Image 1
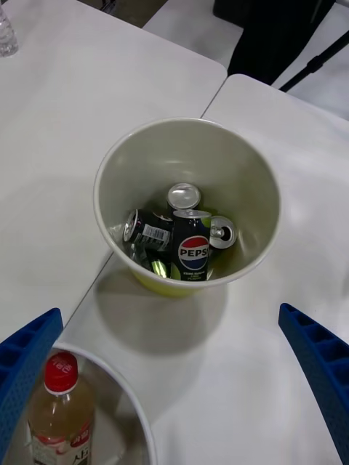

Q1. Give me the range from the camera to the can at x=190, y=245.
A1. About 0.372 m.

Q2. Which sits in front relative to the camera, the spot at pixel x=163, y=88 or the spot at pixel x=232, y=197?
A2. The spot at pixel x=232, y=197.

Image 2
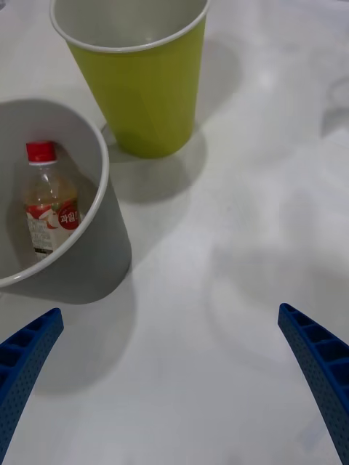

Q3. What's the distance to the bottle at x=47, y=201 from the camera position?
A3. About 0.341 m.

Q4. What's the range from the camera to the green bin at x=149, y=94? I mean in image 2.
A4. About 0.389 m.

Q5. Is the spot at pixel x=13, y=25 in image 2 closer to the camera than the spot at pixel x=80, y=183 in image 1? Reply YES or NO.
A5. NO.

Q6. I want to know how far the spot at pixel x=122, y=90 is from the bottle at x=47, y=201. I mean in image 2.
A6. About 0.178 m.

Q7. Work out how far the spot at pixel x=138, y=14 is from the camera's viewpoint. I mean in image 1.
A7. About 2.147 m.

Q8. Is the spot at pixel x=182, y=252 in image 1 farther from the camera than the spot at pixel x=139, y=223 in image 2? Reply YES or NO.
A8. NO.

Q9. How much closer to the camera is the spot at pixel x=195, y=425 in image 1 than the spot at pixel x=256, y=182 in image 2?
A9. 0.076 m.

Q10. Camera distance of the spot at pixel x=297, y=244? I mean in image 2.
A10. About 0.451 m.

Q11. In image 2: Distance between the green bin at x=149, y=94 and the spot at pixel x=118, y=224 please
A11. About 0.190 m.

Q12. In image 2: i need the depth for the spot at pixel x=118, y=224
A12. About 0.344 m.

